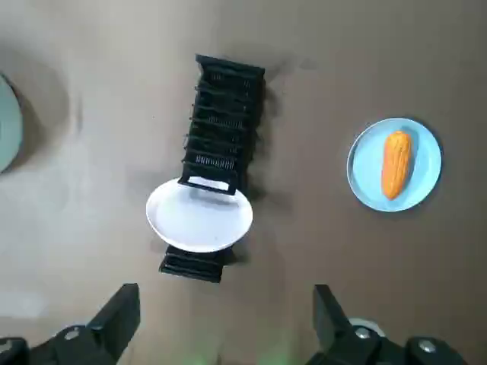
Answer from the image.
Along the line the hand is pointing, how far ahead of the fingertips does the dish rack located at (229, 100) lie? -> 41.4 cm in the pointing direction.
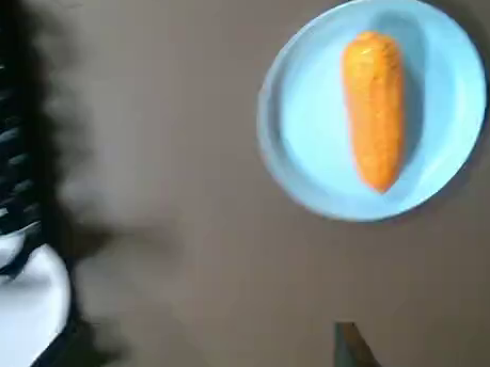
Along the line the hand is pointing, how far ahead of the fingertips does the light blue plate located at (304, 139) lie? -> 21.8 cm in the pointing direction.
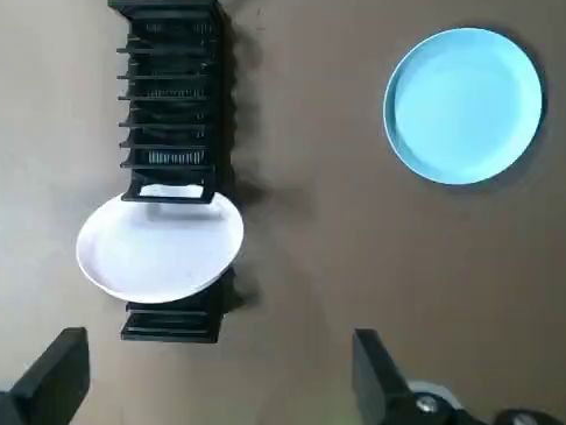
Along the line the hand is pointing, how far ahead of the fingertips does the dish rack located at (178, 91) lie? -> 39.5 cm in the pointing direction.
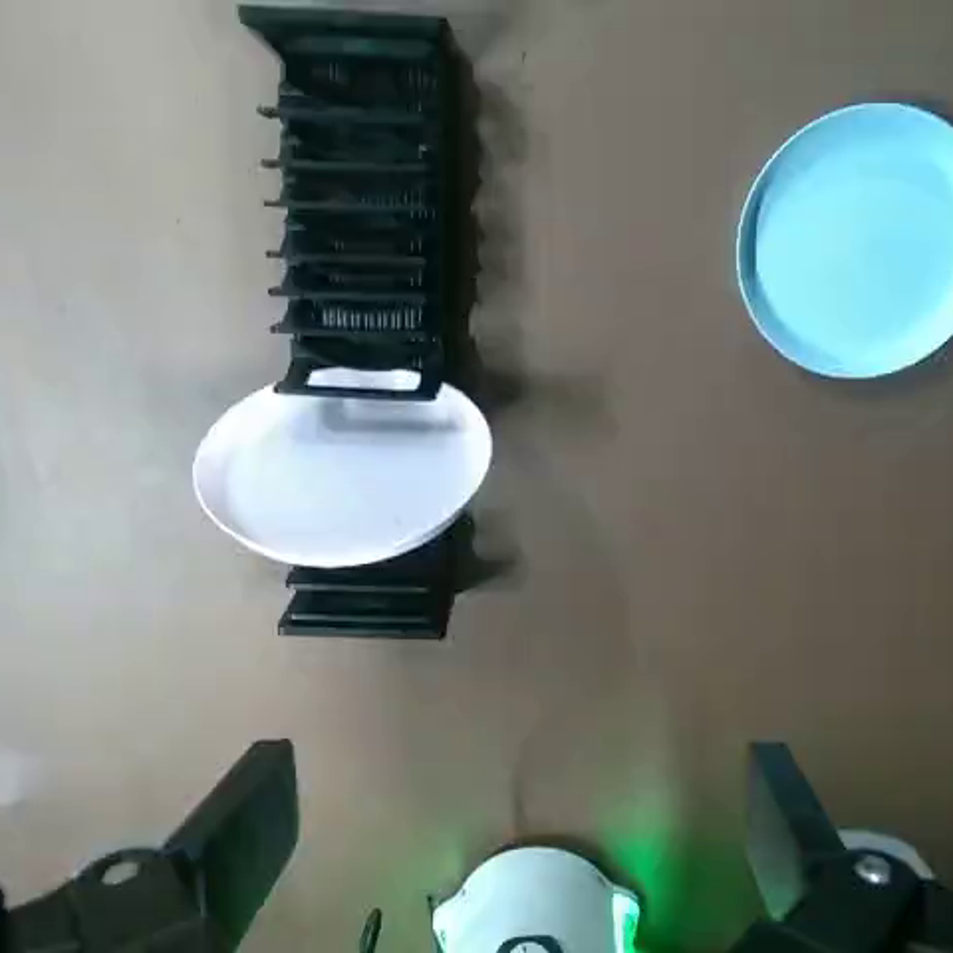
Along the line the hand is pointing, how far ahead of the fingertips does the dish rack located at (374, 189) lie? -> 37.3 cm in the pointing direction.
